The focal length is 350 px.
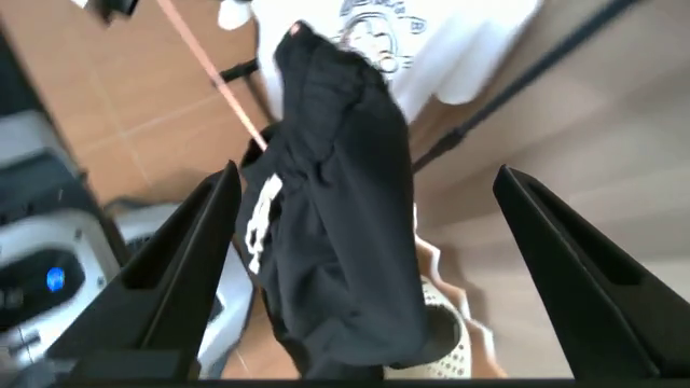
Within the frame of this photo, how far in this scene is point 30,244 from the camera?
14.82 inches

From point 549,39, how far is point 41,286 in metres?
0.803

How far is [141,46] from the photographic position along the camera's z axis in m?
1.358

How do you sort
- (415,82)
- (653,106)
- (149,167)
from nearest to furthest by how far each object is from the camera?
(653,106) → (415,82) → (149,167)

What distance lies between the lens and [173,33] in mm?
1407

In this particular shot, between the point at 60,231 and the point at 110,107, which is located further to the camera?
the point at 110,107

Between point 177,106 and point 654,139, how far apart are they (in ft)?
4.598

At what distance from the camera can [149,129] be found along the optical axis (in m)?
1.293

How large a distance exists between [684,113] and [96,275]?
31.52 inches

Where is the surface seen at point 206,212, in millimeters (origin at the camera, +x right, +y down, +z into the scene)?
(-47, 6, 122)

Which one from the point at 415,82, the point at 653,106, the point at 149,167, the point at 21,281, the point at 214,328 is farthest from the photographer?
the point at 149,167

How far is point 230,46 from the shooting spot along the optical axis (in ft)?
4.734

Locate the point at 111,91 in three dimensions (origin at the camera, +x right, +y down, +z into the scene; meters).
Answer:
(-0.859, -0.388, 1.295)

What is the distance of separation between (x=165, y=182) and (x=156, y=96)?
0.345 m

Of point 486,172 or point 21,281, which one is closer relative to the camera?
point 21,281

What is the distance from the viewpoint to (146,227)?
0.978m

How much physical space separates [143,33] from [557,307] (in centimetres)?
166.2

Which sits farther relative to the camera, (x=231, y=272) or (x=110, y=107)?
(x=110, y=107)

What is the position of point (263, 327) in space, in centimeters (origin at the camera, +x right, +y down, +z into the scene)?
(-27.1, 46.7, 122.1)

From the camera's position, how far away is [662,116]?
1.688ft

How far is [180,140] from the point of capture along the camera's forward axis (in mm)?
1307

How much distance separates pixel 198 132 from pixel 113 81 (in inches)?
14.54

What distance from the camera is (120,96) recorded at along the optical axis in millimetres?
1297
